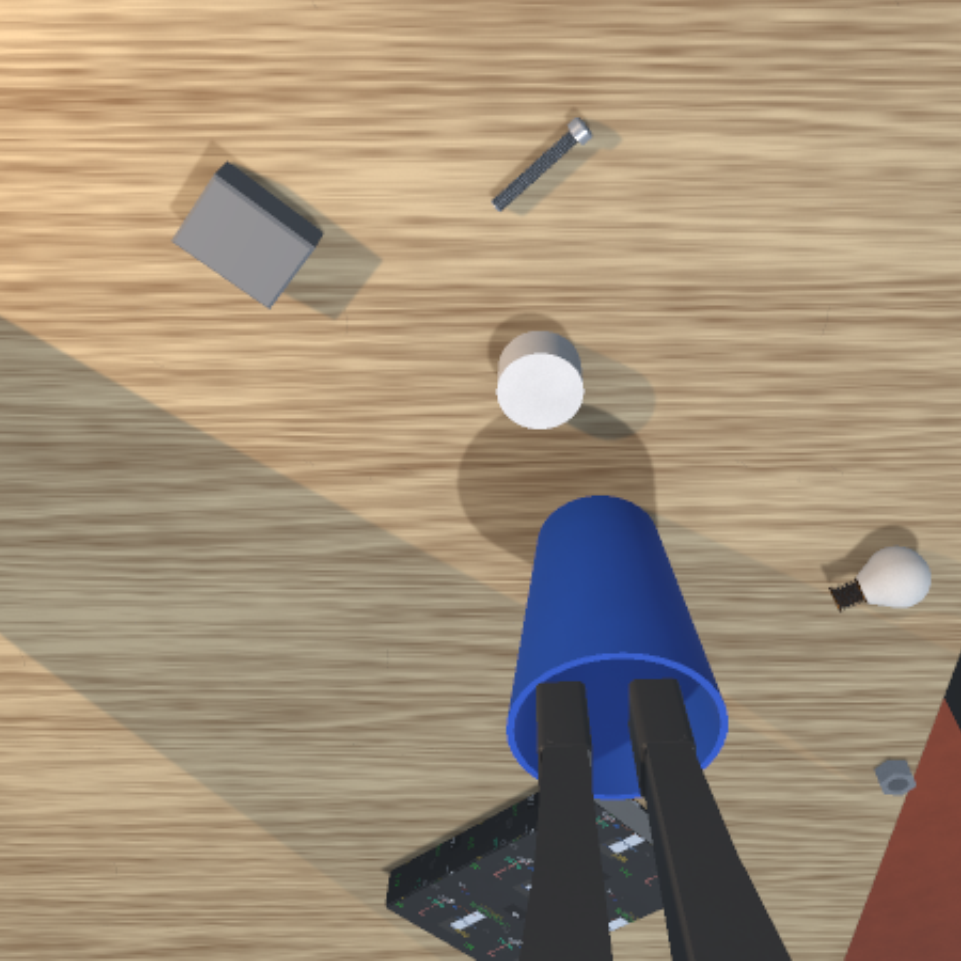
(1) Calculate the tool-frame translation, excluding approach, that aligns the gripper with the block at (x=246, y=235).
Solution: 5 inches left, 2 inches up
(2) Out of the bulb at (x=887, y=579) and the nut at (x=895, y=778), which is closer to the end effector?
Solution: the bulb
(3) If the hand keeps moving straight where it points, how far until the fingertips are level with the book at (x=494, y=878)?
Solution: 11 inches
